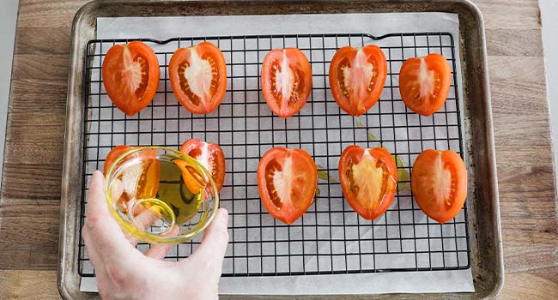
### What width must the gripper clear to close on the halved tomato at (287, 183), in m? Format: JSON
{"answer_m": 0.061}

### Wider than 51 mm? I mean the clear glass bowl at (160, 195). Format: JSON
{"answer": true}

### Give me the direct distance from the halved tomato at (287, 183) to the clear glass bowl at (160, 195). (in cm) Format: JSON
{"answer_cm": 14.2}

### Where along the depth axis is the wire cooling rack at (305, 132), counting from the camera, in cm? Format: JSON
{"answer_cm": 89.6}

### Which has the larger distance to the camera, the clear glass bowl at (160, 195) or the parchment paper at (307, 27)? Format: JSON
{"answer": "parchment paper"}

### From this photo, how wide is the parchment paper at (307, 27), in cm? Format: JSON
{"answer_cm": 47.9}

